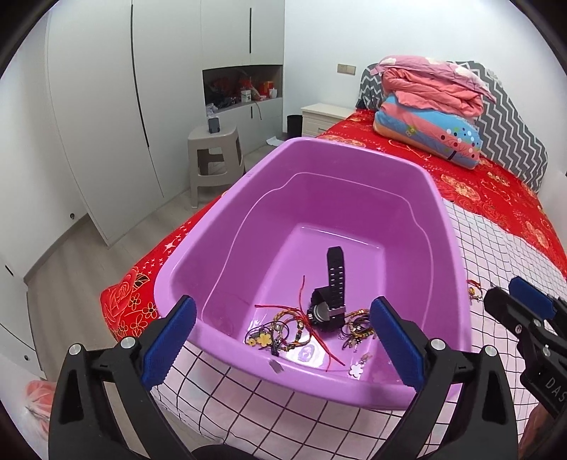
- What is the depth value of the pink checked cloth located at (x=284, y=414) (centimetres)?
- 21.0 centimetres from the camera.
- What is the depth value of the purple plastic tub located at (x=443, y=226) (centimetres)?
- 19.7 centimetres from the camera.
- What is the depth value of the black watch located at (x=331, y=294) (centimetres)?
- 25.5 centimetres from the camera.
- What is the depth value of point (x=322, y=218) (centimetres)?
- 43.7 centimetres from the camera.
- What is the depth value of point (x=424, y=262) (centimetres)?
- 22.7 centimetres from the camera.
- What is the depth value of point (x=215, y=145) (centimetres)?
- 110.2 centimetres from the camera.
